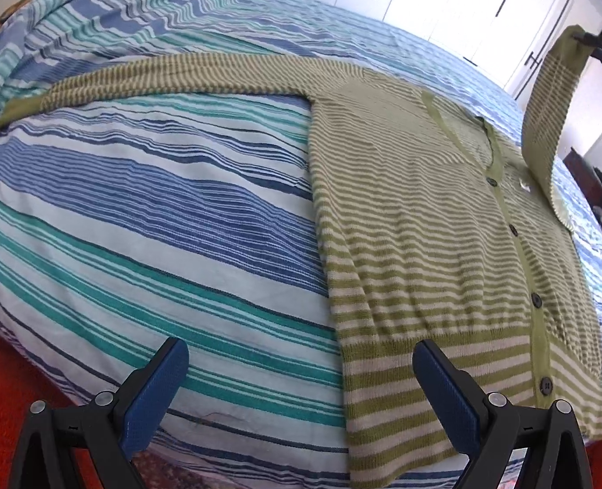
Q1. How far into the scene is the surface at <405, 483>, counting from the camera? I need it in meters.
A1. ~0.098 meters

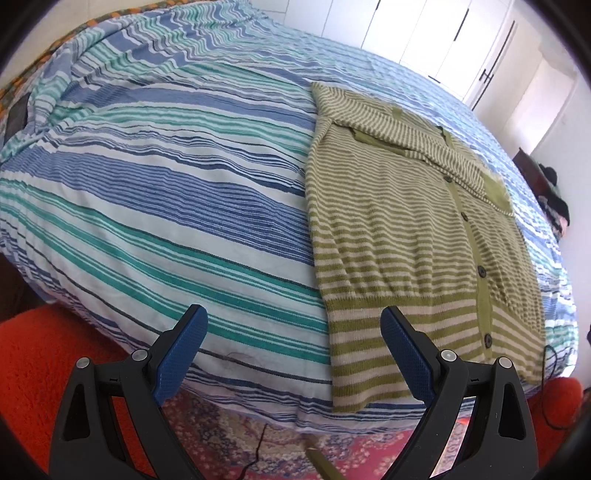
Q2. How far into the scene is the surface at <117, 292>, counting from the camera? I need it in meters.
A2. ~0.118 meters

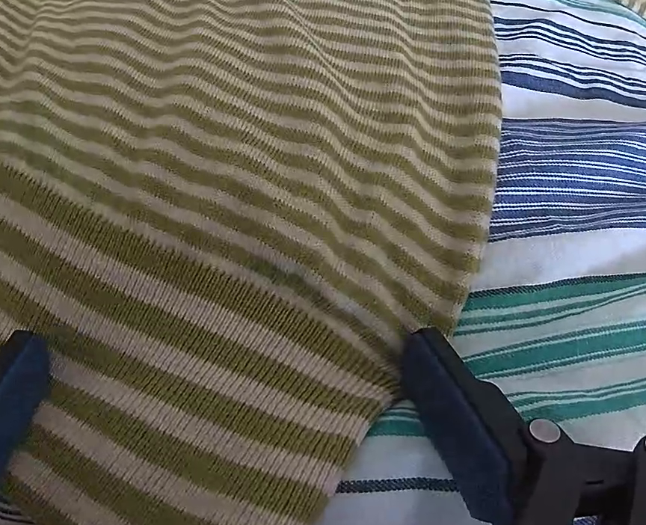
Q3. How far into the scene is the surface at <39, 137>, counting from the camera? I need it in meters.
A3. ~0.108 meters

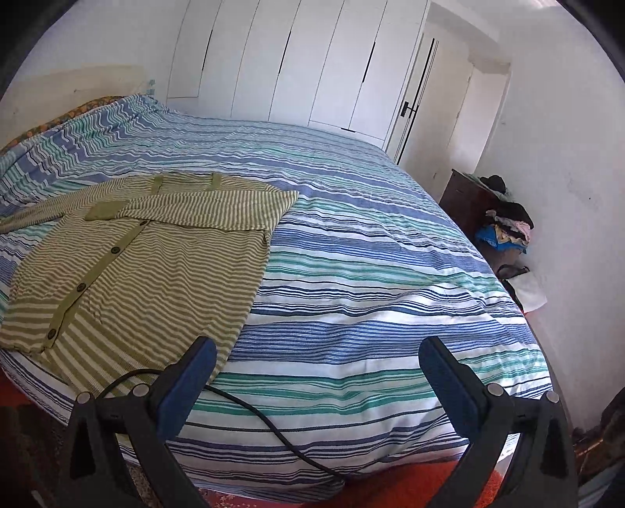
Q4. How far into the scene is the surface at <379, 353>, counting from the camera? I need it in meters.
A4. ~0.237 meters

